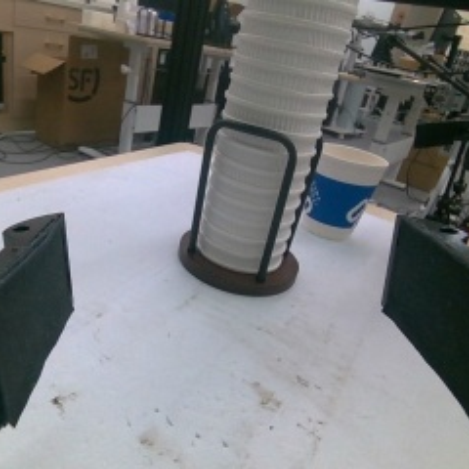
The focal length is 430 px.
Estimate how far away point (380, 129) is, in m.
2.58
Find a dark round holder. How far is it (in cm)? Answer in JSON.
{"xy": [262, 284], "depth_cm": 33.8}
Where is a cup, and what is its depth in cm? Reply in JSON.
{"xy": [352, 169], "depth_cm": 43.3}
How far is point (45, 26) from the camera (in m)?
2.59
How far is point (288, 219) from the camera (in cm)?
33.8
